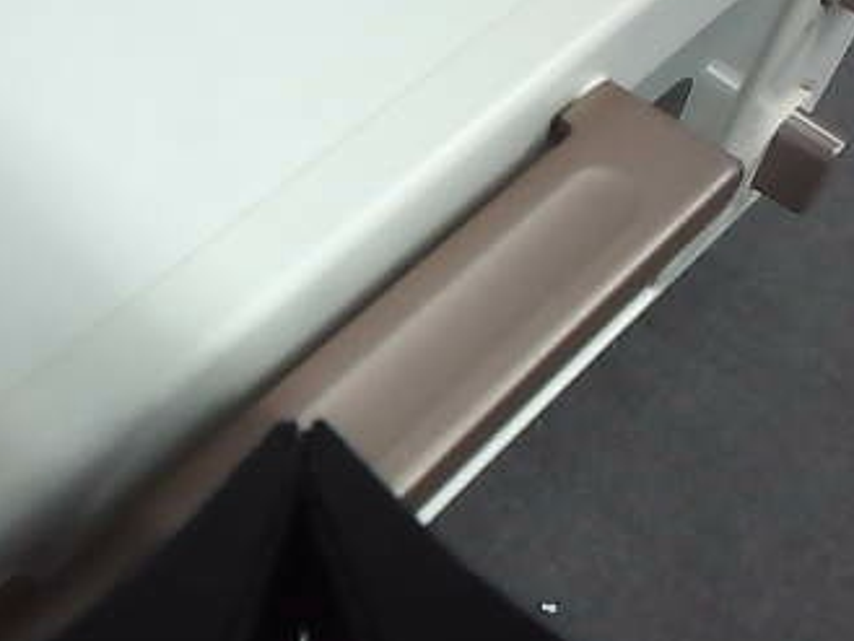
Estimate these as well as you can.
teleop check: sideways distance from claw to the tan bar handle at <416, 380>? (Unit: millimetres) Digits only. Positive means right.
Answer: 15
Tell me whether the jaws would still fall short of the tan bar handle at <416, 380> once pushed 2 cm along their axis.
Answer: yes
